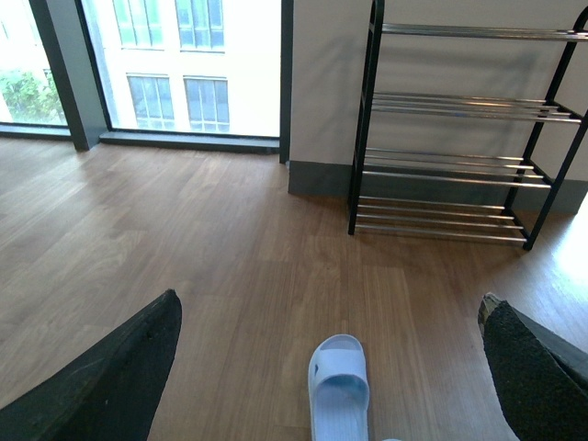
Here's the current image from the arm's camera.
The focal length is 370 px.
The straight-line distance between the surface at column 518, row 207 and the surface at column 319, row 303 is thirty-one inches.
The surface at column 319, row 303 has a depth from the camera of thirty-one inches.
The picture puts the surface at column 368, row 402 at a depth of twenty-four inches.
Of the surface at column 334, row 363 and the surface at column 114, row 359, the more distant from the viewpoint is the surface at column 334, row 363.
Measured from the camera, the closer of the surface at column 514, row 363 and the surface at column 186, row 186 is the surface at column 514, row 363.
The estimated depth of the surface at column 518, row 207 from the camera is forty-five inches.
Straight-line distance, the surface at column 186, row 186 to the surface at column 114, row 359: forty-nine inches.
